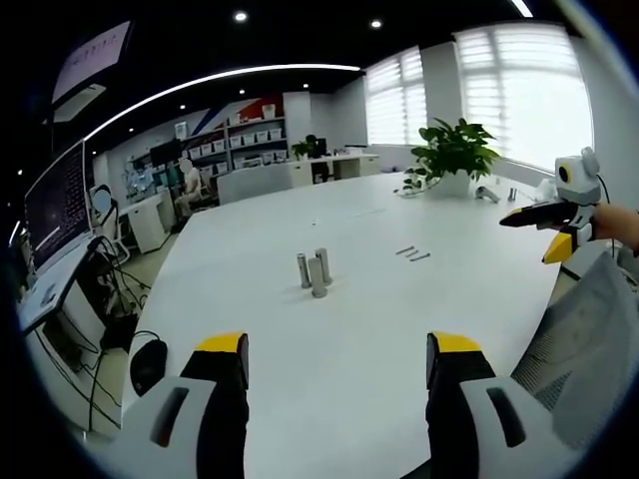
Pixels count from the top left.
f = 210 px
What's the difference between how far point x=169, y=237 is and how far point x=314, y=374 is from the camera, in meters?
Answer: 2.65 meters
What is the distance between point x=186, y=207 and point x=196, y=148, measured point to point, in meters?
Answer: 1.83 meters
Give the depth of point x=171, y=198 relative to the camera. Answer in meters.
Answer: 2.82 meters
Find the depth of point x=249, y=240. Answer in meters.
Answer: 0.56 meters
